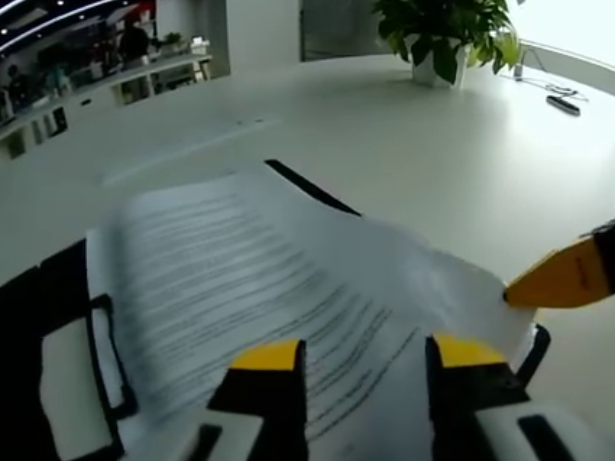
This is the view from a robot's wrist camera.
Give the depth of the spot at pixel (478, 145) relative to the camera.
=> 34.1 cm
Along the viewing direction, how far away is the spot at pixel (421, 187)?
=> 27.4 cm
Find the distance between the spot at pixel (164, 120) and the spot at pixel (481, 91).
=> 72.8 cm
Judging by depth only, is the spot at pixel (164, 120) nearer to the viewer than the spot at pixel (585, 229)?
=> no
